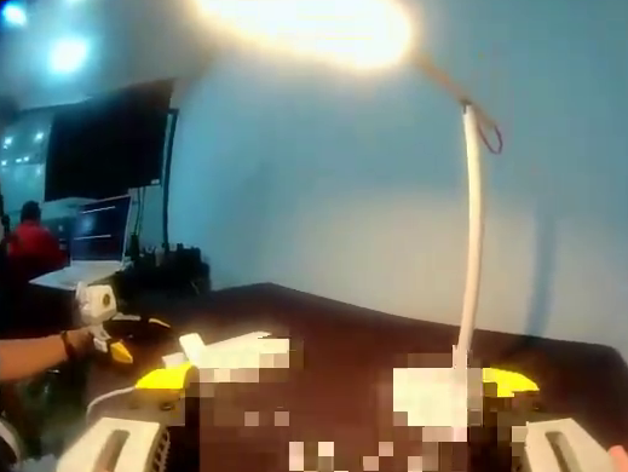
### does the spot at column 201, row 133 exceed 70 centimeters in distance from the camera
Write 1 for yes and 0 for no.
1

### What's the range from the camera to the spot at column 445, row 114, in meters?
0.507 meters

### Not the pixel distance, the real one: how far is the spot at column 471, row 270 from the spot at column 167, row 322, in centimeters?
64.9 centimeters

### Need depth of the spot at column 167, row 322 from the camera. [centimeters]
54.2 centimeters

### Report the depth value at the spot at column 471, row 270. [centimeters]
26.3 centimeters

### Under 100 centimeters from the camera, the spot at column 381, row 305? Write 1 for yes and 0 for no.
1

